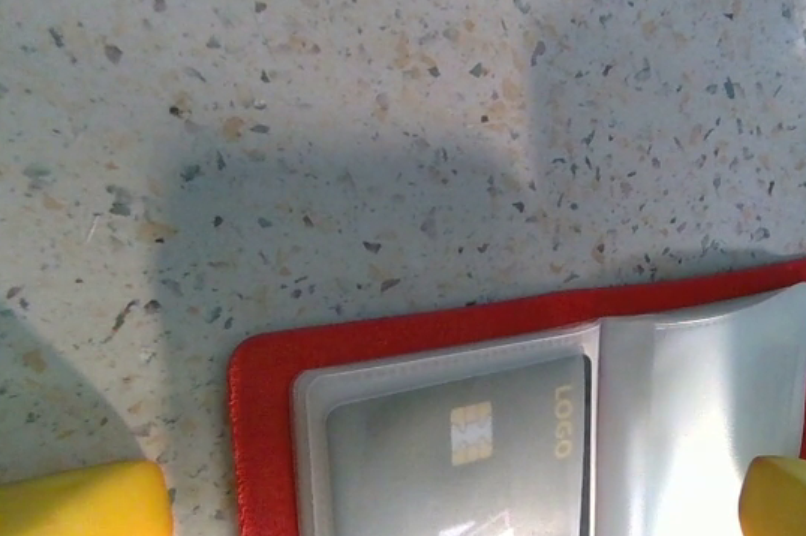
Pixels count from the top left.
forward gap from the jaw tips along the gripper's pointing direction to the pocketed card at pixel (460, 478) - 0.4 inches.
